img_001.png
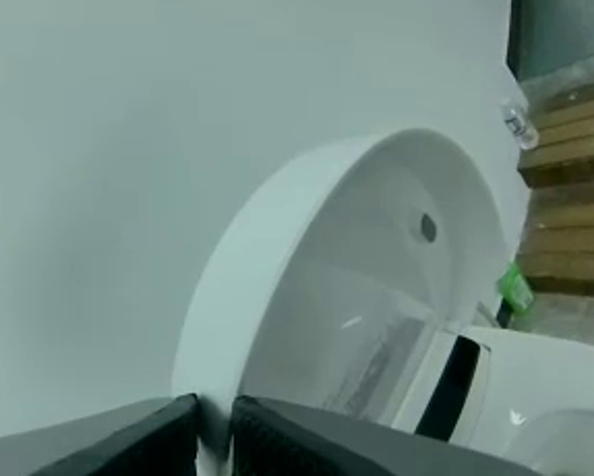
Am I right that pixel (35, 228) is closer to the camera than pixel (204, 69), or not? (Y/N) Y
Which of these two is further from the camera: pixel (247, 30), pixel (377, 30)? pixel (377, 30)
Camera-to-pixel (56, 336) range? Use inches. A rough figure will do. 15 inches
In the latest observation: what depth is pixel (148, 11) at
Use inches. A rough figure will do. 18 inches
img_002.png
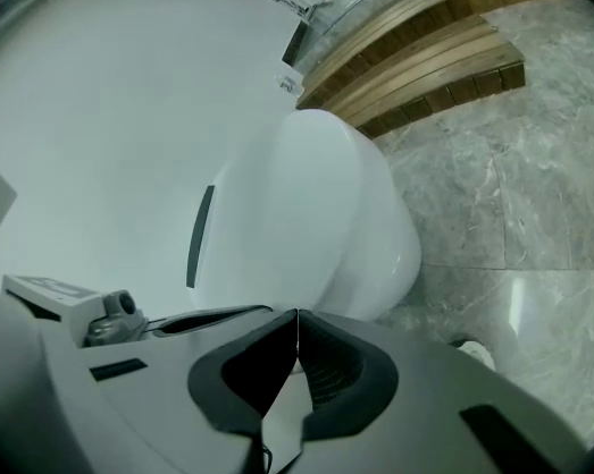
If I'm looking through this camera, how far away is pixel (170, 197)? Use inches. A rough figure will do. 22 inches
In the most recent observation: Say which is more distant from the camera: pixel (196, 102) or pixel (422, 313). pixel (196, 102)
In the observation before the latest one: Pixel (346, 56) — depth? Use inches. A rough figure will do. 26 inches
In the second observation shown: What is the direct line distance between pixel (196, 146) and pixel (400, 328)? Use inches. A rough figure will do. 39 inches
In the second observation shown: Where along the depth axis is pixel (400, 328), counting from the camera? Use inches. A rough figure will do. 17 inches
